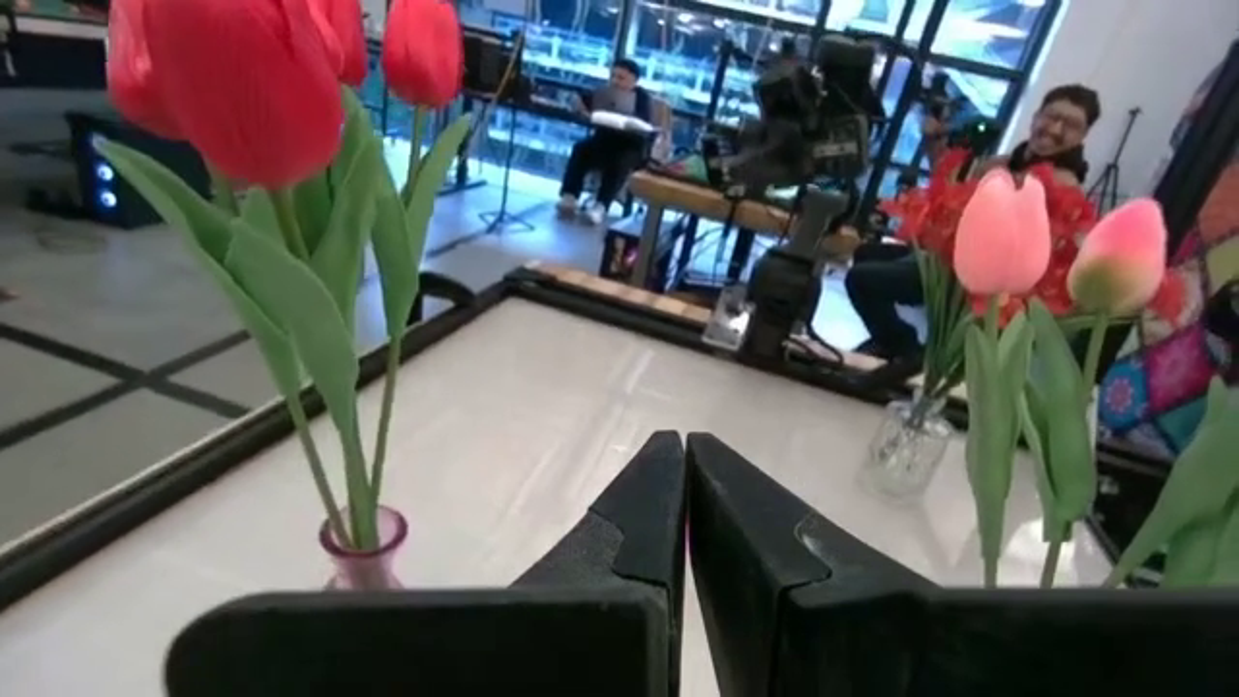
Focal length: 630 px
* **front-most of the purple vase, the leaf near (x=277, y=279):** The leaf.
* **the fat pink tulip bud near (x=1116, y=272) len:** 47 mm.
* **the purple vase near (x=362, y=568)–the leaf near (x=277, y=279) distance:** 162 mm.
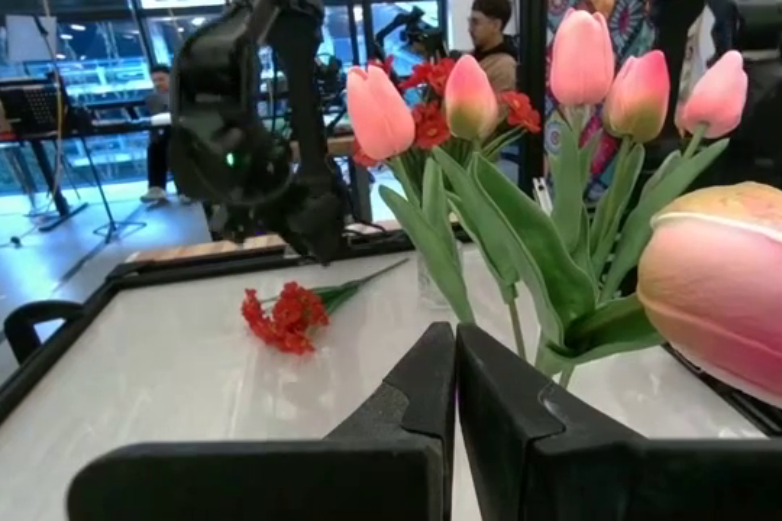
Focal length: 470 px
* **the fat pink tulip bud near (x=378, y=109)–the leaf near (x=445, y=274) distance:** 93 mm.
